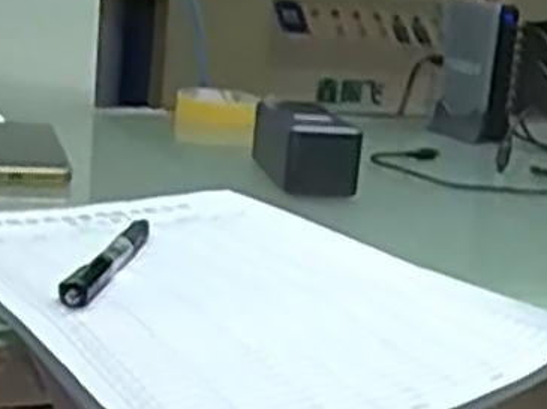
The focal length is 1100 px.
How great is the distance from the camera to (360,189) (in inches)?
31.71

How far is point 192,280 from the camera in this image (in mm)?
579

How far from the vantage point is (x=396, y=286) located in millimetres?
563

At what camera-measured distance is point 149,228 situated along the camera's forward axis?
0.613m

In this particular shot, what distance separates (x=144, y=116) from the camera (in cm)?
107.8

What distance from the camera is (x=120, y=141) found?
106.9cm

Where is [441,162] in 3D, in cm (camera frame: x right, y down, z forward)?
(14.4, -3.6, 94.7)

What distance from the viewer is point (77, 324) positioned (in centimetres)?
48.1

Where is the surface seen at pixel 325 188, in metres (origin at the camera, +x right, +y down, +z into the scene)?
(0.037, -0.012, 0.771)

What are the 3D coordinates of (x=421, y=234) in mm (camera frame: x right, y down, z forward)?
(109, 22, 811)

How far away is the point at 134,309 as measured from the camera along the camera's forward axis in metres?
0.526

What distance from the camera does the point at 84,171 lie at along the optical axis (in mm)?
1064
